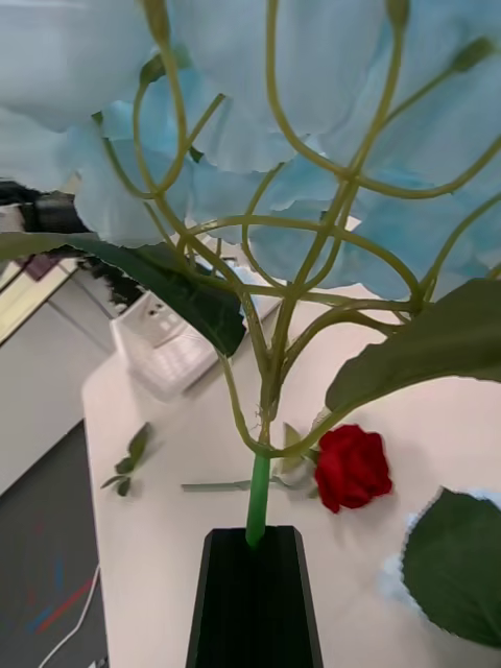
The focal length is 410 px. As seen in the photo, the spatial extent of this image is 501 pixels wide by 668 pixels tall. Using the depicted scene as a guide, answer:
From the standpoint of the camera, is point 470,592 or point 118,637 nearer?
point 470,592

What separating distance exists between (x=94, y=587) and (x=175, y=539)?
4.601ft

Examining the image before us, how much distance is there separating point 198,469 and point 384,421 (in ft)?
0.927

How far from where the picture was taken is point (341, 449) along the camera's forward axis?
0.407 meters

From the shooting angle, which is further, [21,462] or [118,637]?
[21,462]

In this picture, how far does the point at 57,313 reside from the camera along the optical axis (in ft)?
7.639

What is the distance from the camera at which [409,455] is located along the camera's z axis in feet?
1.402

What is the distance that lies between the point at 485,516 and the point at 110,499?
0.584 metres

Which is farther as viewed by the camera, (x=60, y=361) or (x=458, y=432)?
(x=60, y=361)

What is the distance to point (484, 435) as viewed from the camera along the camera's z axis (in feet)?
1.297

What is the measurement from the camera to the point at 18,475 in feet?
8.658

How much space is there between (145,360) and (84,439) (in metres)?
1.950

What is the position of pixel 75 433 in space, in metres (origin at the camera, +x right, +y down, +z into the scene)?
(-1.094, 0.635, 2.637)

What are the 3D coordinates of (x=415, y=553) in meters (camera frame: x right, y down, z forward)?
(0.125, 0.160, 0.298)

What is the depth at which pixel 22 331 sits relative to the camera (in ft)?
7.499

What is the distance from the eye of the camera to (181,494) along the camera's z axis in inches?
23.32

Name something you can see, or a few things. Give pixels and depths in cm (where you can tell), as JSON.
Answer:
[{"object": "blue flower", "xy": [314, 105]}, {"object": "red flower", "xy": [352, 467], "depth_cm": 39.2}]

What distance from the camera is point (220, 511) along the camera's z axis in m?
0.527
